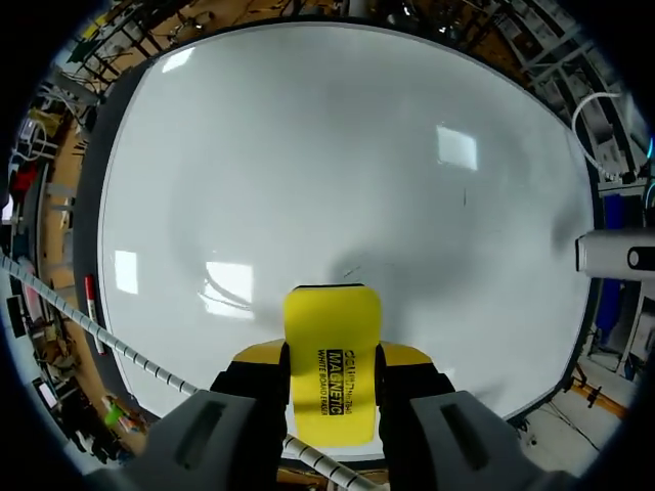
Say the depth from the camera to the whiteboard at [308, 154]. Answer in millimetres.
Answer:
about 171 millimetres
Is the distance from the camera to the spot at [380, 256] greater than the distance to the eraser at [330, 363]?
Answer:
yes
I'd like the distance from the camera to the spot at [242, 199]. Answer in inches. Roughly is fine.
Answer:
about 7 inches
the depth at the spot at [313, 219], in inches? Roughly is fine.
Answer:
about 7 inches
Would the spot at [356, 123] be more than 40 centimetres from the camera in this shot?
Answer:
no
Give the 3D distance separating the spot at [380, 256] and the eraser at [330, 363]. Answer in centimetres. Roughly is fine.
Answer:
about 10 centimetres
